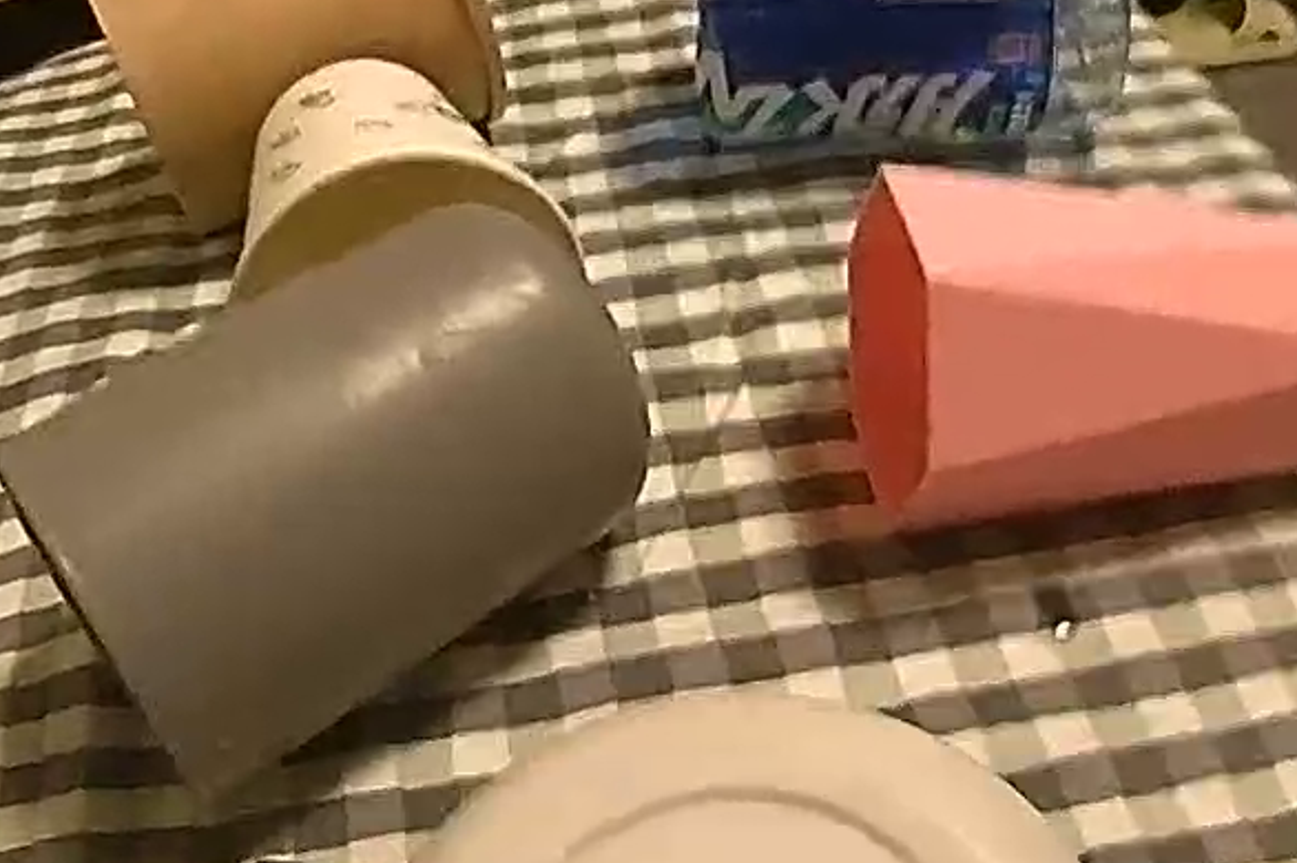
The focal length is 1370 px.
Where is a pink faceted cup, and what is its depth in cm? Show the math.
Position in the image: (1112, 372)
Edge pixels: (1114, 189), (1114, 501)
Size in pixels = 501 - 189 = 312 px
Real size ≈ 5.8 cm
Distance = focal length · real size / size in pixels = 1370 · 5.8 / 312 = 25.5 cm
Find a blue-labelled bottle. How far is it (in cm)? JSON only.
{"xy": [890, 18], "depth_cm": 31.7}
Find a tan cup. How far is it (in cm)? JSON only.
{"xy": [304, 40], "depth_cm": 30.0}
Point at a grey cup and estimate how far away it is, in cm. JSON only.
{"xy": [337, 505], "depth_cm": 20.6}
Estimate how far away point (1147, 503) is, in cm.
27.0
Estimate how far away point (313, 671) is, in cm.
20.9
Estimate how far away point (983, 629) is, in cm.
25.1
